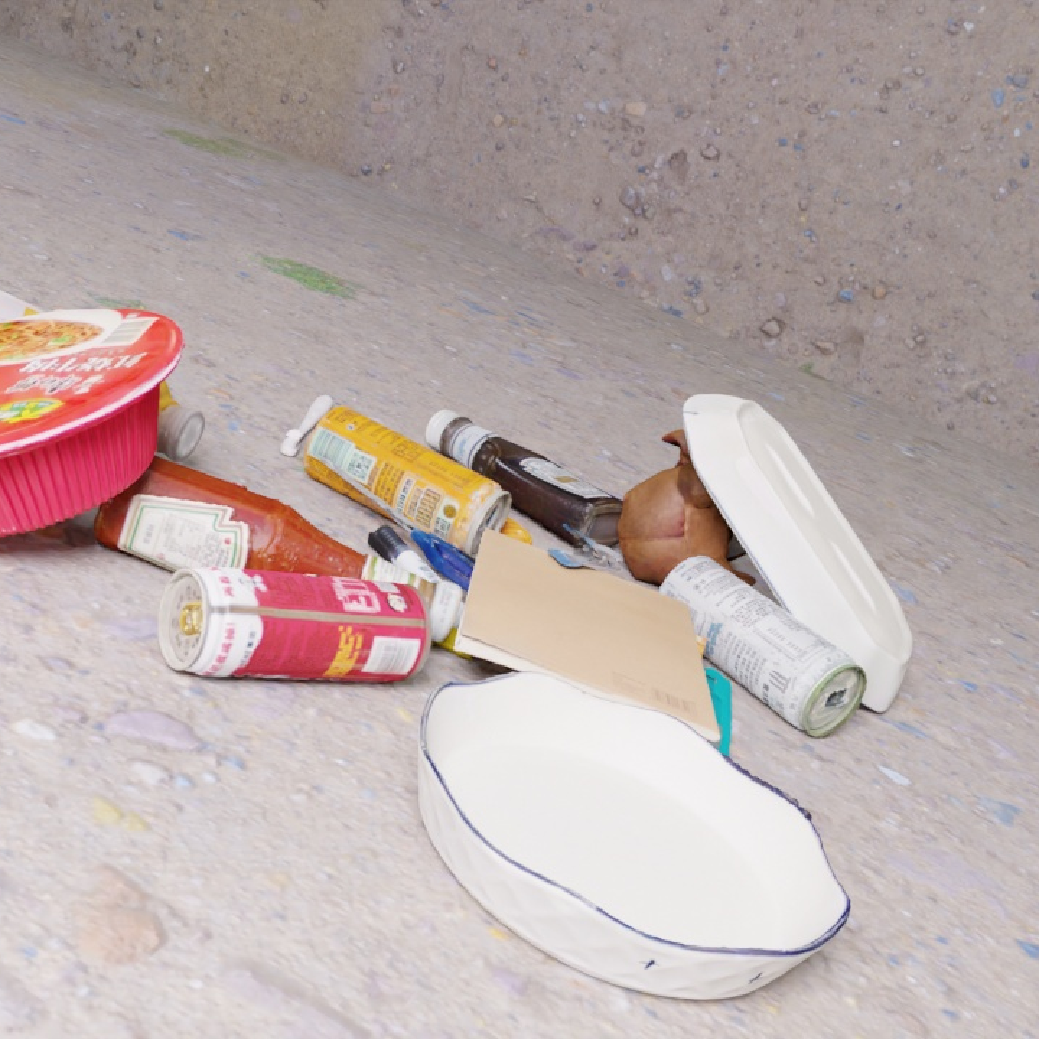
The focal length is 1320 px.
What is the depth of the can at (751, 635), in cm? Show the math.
Edge pixels: (667, 575), (852, 714)
True span across the view ≈ 15.6 cm
Apparent span = √((852 − 667)² + (714 − 575)²) = 231 px
Distance from the camera = focal length × true span ÷ apparent span = 1320 × 15.6 ÷ 231 = 89.1 cm
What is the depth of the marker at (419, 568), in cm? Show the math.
Edge pixels: (384, 524), (454, 628)
True span across the view ≈ 8.0 cm
Apparent span = √((454 − 384)² + (628 − 524)²) = 125 px
Distance from the camera = focal length × true span ÷ apparent span = 1320 × 8.0 ÷ 125 = 84.5 cm
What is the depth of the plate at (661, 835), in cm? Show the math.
Edge pixels: (427, 702), (797, 966)
True span across the view ≈ 20.7 cm
Apparent span = √((797 − 427)² + (966 − 702)²) = 455 px
Distance from the camera = focal length × true span ÷ apparent span = 1320 × 20.7 ÷ 455 = 60.1 cm
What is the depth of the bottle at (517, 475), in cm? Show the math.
Edge pixels: (426, 427), (617, 535)
True span across the view ≈ 18.3 cm
Apparent span = √((617 − 426)² + (535 − 427)²) = 219 px
Distance from the camera = focal length × true span ÷ apparent span = 1320 × 18.3 ÷ 219 = 110.3 cm
